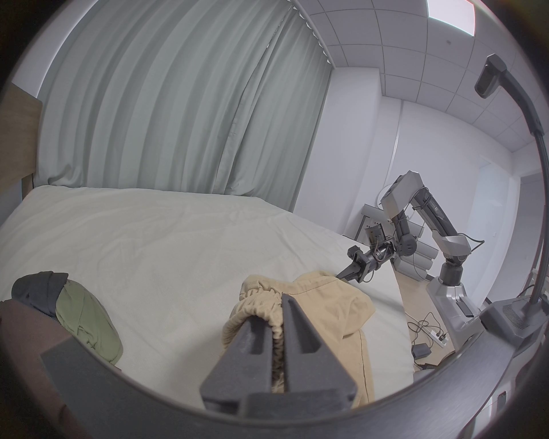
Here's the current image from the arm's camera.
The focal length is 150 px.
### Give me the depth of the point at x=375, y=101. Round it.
Around 61 in

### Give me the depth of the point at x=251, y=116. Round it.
Around 48 in

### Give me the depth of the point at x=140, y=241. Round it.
Around 13 in

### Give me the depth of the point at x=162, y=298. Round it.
Around 9 in

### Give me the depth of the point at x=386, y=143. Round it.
Around 80 in

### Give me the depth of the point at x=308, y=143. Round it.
Around 78 in

